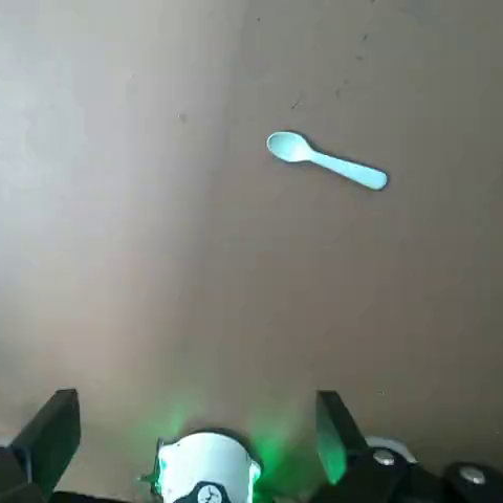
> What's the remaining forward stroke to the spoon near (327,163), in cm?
36.5 centimeters
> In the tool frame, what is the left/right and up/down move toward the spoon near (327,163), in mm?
136 millimeters right, 124 millimeters up
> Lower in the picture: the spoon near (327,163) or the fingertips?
the fingertips
